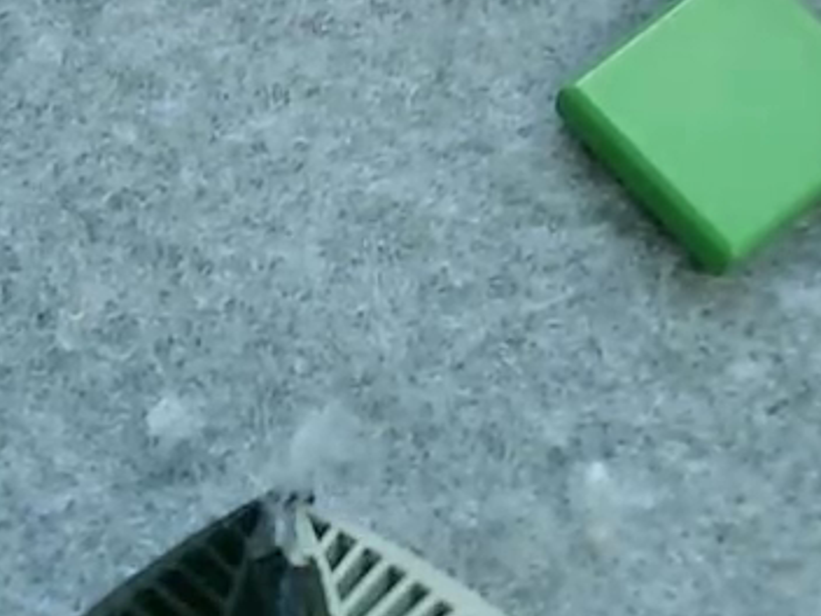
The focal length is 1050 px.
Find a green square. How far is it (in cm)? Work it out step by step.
Location: (740, 108)
Edges: (657, 20), (816, 204)
Size in the image = √((816 - 657)² + (204 - 20)²) = 243 px
Real size ≈ 3.4 cm
Distance = focal length × real size / size in the image = 1050 × 3.4 / 243 = 14.7 cm
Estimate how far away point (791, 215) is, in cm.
14.4
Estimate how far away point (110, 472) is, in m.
0.152
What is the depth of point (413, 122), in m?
0.161
